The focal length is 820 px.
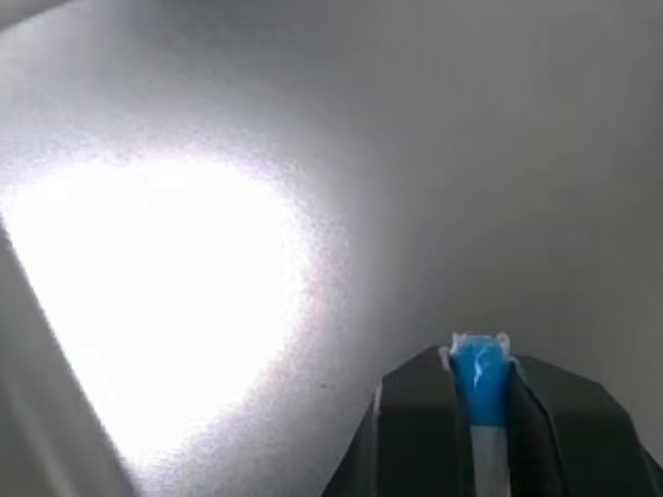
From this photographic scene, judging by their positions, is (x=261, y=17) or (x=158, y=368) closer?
(x=158, y=368)

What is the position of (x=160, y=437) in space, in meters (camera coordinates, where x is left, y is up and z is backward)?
(0.021, -0.024, -0.102)

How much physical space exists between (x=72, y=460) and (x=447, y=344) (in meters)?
0.05

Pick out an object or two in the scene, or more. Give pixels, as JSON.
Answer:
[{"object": "blue-white capsule", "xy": [477, 420]}]

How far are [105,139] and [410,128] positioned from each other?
4.4cm

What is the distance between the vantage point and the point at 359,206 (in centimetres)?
11.8

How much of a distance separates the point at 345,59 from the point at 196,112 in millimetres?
24

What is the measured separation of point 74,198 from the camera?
0.12 metres

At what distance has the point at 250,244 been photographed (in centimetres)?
11.4

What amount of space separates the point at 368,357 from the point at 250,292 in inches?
0.71

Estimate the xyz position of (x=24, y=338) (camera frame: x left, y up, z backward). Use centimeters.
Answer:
(3.8, -1.1, -10.3)

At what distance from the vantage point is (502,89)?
0.13 m

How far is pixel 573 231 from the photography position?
0.12 m

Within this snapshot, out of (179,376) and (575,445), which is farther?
(179,376)

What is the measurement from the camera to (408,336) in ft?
0.36

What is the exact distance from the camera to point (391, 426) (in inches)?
3.17

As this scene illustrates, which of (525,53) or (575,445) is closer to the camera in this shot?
(575,445)

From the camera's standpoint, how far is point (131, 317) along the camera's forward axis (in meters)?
0.11
